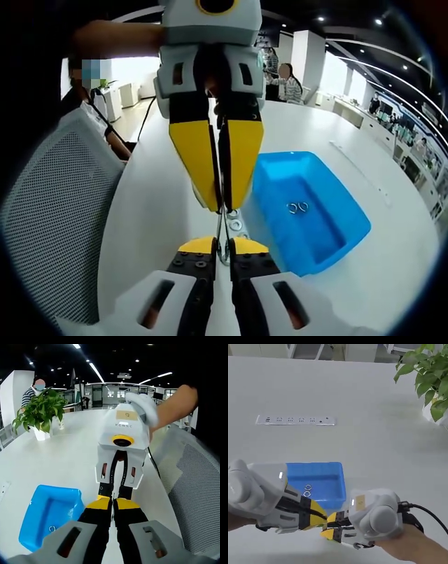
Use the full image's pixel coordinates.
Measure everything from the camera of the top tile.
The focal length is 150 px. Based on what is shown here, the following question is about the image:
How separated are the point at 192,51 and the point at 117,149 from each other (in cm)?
81.2

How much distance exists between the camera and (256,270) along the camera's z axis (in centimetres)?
6.2

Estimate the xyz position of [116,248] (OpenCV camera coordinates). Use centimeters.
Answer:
(-13.4, 9.5, 12.9)

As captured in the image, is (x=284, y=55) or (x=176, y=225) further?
(x=284, y=55)

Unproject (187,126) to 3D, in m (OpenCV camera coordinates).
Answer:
(-0.019, -0.023, 0.070)

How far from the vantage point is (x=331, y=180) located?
0.599ft

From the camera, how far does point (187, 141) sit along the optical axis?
70 millimetres

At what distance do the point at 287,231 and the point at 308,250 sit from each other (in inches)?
1.32

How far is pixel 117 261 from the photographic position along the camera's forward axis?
11.6 centimetres

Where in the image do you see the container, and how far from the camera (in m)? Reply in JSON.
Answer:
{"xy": [336, 231], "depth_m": 0.157}

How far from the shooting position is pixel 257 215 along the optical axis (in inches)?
7.41

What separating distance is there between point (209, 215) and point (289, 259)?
11.2 cm

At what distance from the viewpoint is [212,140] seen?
0.241 feet

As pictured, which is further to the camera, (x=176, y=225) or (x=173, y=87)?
(x=176, y=225)

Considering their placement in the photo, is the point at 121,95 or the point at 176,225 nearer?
the point at 176,225

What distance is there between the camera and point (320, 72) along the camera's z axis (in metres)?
2.912

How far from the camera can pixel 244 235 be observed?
166 mm

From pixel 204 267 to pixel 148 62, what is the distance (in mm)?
4623
